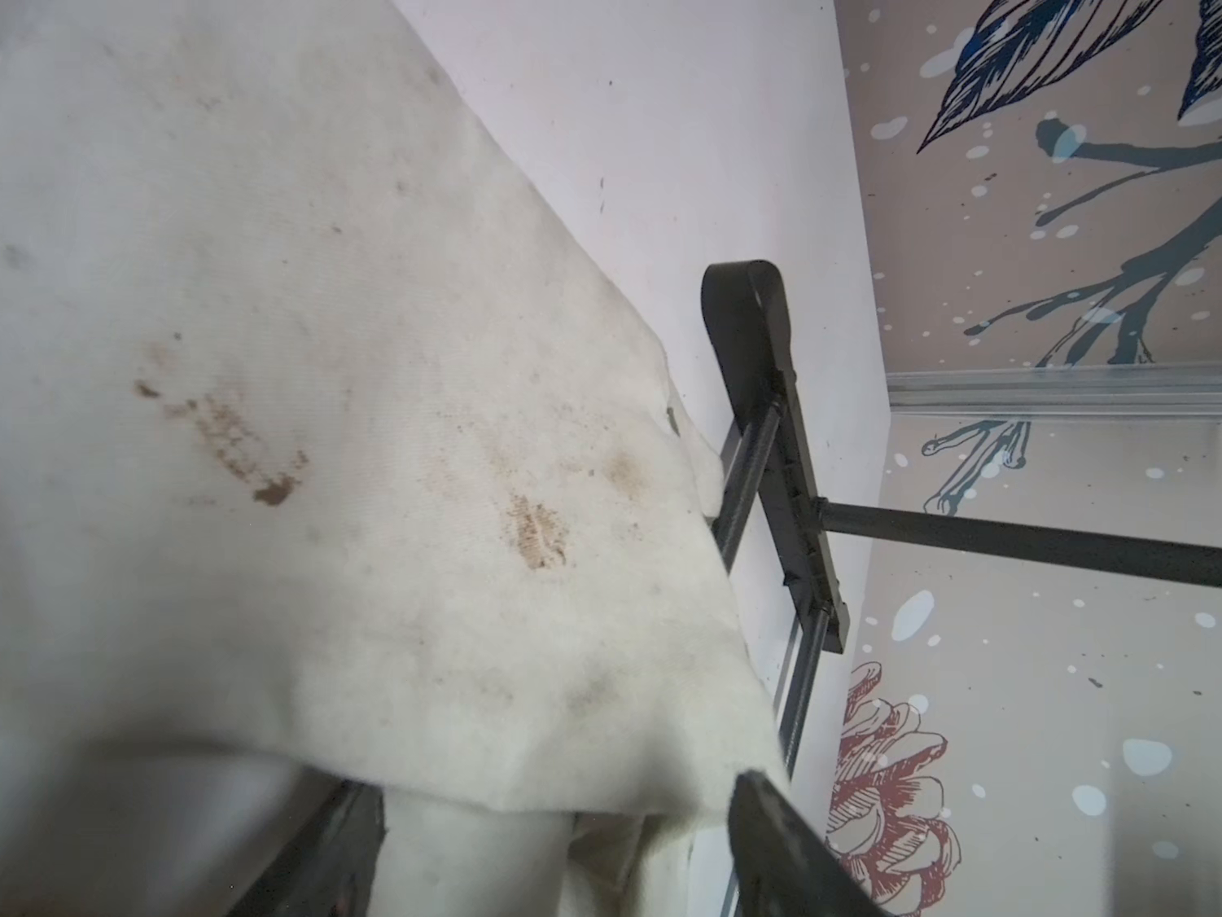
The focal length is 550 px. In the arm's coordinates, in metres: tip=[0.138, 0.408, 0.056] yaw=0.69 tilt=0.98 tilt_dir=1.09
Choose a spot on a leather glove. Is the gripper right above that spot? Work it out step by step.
Leather glove: at (190, 422)
Going straight down, the gripper lands at: (398, 711)
Error right in the image ≈ -0.036 m
Error up in the image ≈ 0.061 m
Image right, in the arm's axes = (cos(yaw), sin(yaw)) = (cos(0.69), sin(0.69)) = (0.771, 0.637)
Image up, in the arm's axes = (-sin(yaw), cos(yaw)) = (-0.637, 0.771)
Move = error right × image right + error up × image up = -0.036 × (0.771, 0.637) + 0.061 × (-0.637, 0.771) = (-0.067, 0.024) m
New position = tip + move = (0.138, 0.408) + (-0.067, 0.024) = (0.071, 0.432) m
Distance to move = √((-0.067)² + 0.024²) = 0.071 m
Lined up (within 0.02 m)? 0.071 ≥ 0.02, so no
